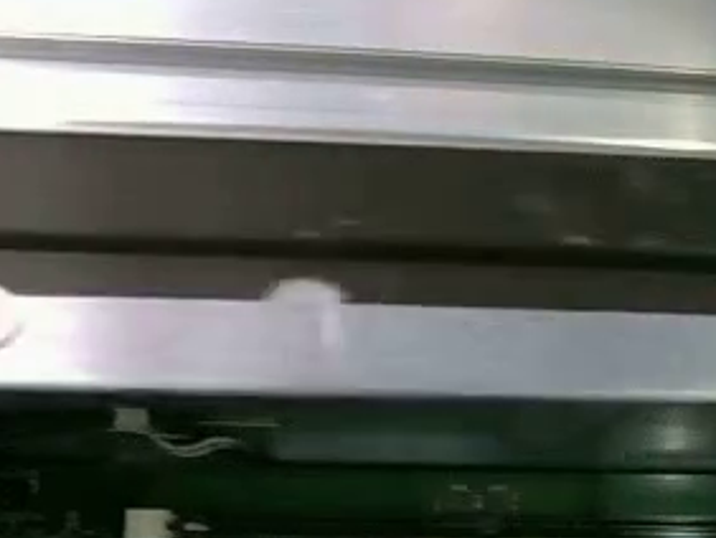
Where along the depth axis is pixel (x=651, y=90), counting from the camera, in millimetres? 268 millimetres from the camera.
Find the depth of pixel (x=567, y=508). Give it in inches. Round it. Close to 9 inches.
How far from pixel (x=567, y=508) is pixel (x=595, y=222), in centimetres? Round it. About 16 centimetres.
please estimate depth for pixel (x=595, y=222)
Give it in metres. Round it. Maybe 0.07 metres.
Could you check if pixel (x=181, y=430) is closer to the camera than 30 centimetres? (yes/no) Yes
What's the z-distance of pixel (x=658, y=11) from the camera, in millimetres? It's roughly 275 millimetres from the lens.
